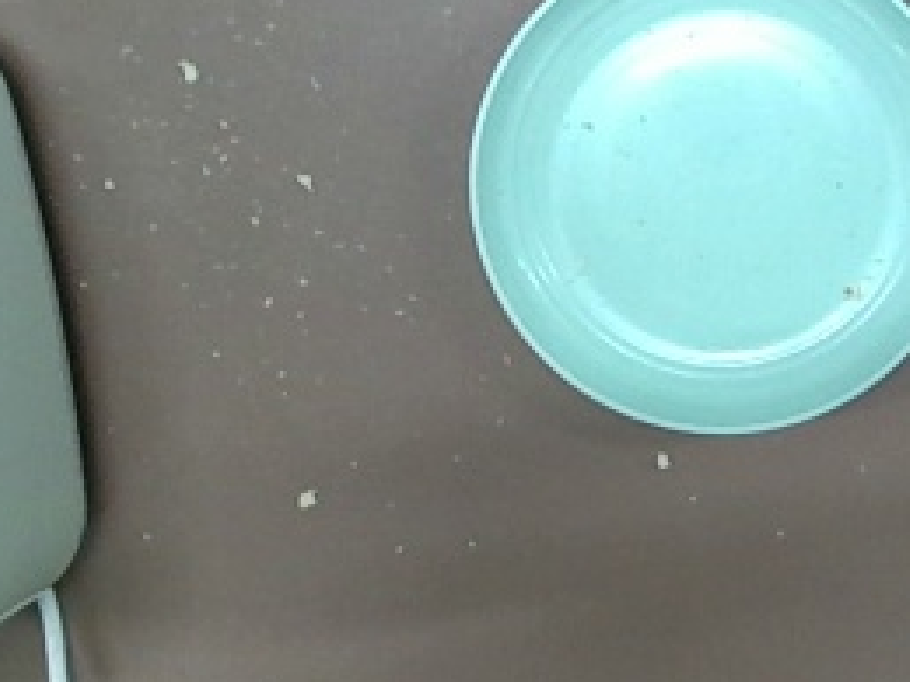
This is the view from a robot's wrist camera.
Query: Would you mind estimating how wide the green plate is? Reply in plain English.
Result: Close to 19.7 centimetres.
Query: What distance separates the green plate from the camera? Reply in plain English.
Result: The green plate sits about 54.3 centimetres away.
